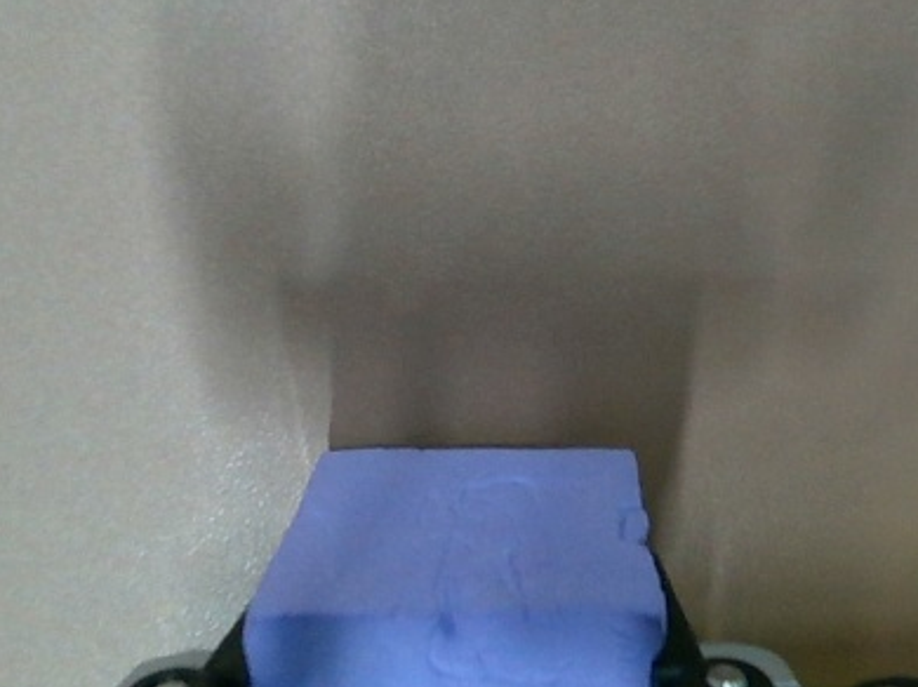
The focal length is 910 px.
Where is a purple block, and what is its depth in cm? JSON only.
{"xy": [455, 631], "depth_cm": 11.4}
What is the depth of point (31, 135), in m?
0.157
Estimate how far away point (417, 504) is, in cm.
14.6
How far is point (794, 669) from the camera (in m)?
0.200
